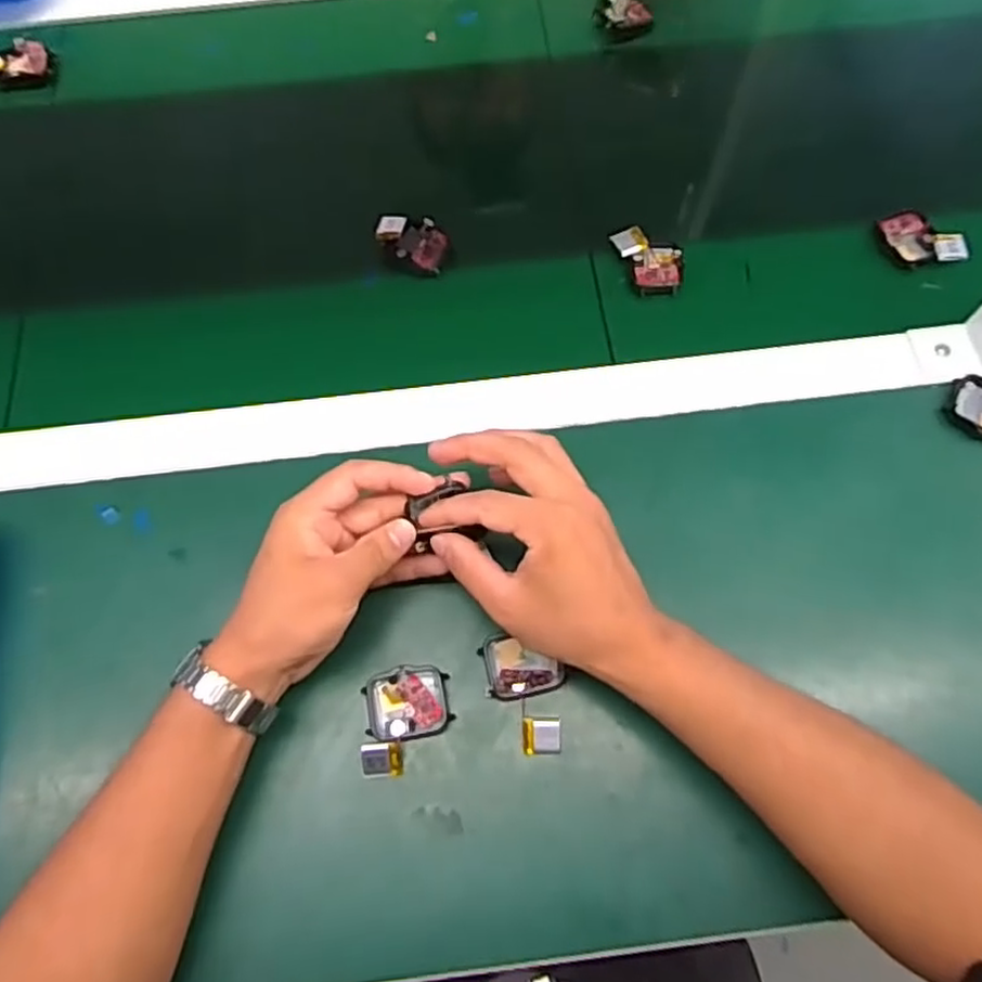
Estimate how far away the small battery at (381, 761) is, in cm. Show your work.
Edges: (360, 759), (403, 759)
Actual size ≈ 2.4 cm
Size in pixels = 403 - 360 = 43 px
Focal length ≈ 760 px
Distance = focal length · actual size / size in pixels = 760 · 2.4 / 43 = 42.4 cm
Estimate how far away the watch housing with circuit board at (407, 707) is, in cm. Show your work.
Edges: (365, 703), (448, 703)
Actual size ≈ 4.7 cm
Size in pixels = 448 - 365 = 83 px
Distance = focal length · actual size / size in pixels = 760 · 4.7 / 83 = 43.0 cm
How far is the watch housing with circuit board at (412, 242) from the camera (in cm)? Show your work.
Edges: (375, 240), (449, 240)
Actual size ≈ 5.4 cm
Size in pixels = 449 - 375 = 74 px
Distance = focal length · actual size / size in pixels = 760 · 5.4 / 74 = 55.5 cm
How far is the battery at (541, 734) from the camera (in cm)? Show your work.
Edges: (522, 736), (561, 736)
Actual size ≈ 2.1 cm
Size in pixels = 561 - 522 = 39 px
Distance = focal length · actual size / size in pixels = 760 · 2.1 / 39 = 40.9 cm
